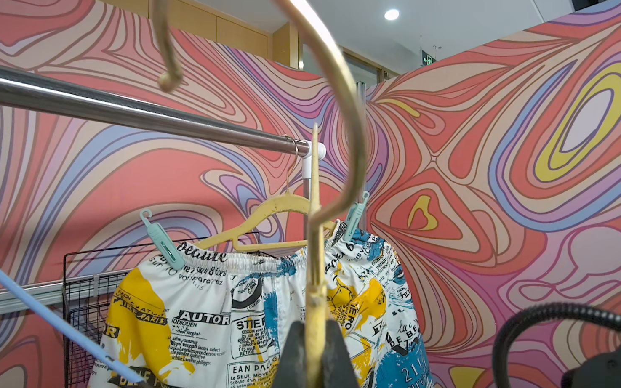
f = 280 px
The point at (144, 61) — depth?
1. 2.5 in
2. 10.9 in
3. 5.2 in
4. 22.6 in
4
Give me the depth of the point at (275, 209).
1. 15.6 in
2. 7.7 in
1
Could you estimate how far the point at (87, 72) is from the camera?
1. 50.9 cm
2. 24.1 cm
1
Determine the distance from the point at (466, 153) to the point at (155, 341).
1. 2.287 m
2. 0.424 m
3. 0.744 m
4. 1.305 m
3
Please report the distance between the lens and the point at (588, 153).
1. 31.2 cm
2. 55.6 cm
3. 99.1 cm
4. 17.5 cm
2
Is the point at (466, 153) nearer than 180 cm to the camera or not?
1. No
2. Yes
2
